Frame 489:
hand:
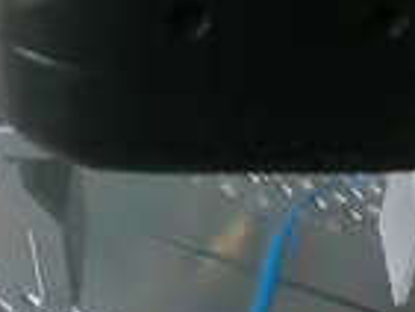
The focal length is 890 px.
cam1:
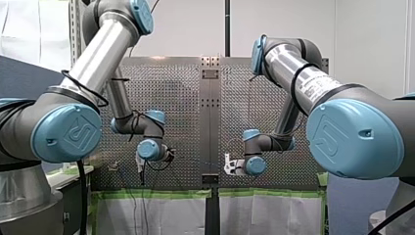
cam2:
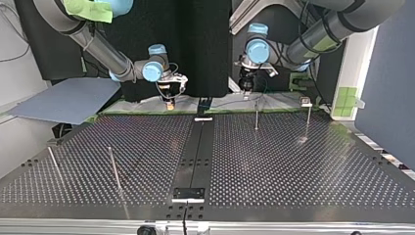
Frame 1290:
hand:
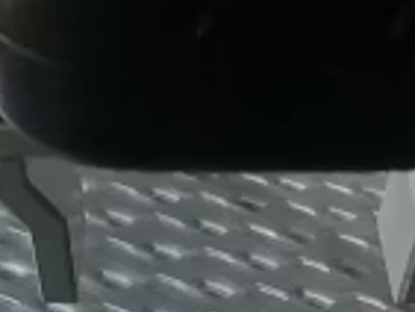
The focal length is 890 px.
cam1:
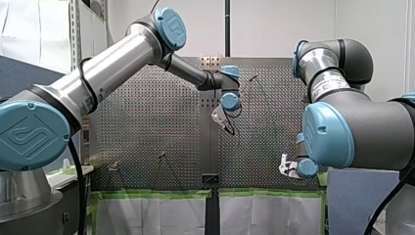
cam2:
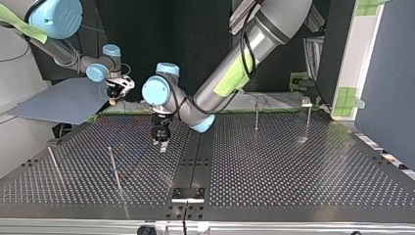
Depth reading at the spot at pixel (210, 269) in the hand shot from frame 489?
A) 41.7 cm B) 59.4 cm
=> A)
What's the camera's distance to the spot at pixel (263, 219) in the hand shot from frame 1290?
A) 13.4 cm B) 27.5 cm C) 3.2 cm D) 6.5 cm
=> B)
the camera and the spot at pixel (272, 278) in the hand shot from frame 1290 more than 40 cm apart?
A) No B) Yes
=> A)
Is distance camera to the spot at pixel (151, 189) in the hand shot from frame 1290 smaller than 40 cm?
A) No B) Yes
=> B)
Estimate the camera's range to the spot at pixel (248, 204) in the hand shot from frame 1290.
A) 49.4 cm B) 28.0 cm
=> B)
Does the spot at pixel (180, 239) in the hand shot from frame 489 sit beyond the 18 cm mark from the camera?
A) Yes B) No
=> A)
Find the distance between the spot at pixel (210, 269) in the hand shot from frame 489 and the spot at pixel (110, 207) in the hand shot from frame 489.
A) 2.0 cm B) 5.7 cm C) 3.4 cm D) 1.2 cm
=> B)
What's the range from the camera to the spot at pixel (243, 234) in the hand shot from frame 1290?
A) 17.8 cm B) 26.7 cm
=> B)
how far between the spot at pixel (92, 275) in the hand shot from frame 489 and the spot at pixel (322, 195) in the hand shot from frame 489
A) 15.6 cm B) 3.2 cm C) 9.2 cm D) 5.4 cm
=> A)
